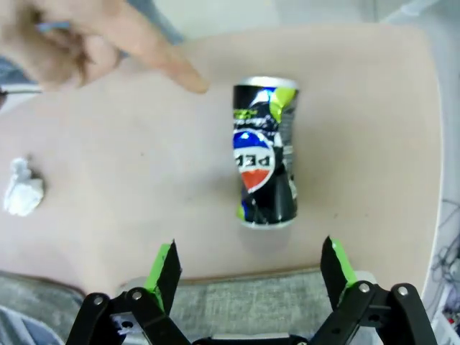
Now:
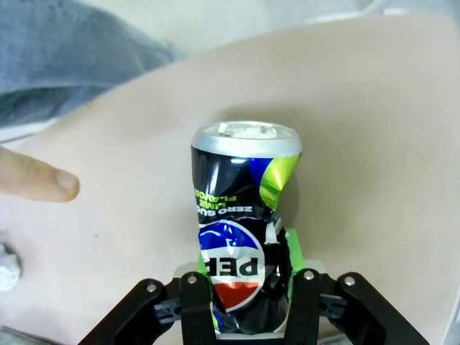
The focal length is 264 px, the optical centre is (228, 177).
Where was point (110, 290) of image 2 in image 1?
[139, 208]
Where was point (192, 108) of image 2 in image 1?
[243, 62]
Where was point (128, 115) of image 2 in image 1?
[194, 60]
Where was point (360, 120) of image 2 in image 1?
[354, 86]
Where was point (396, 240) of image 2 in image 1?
[377, 180]
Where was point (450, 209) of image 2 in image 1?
[419, 165]
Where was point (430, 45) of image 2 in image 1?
[407, 46]
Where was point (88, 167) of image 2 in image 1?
[150, 95]
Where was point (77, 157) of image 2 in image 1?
[142, 87]
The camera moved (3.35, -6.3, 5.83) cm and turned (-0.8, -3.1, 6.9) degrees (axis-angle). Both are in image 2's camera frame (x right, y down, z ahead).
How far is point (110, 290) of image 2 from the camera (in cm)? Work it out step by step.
Same point in image 1: (139, 208)
Lens distortion: too large to triangulate
Estimated depth ≈ 20.6 cm
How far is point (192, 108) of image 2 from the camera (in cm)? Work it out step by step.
Same point in image 1: (243, 62)
Lens distortion: too large to triangulate
Estimated depth ≈ 15.2 cm
